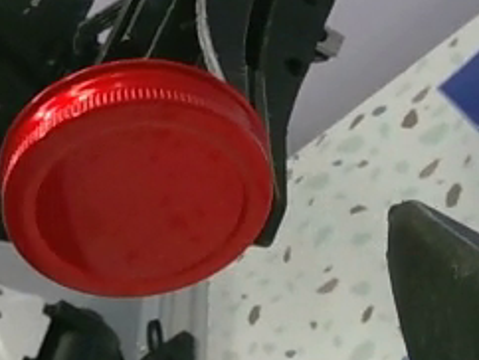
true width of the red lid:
6.0 centimeters
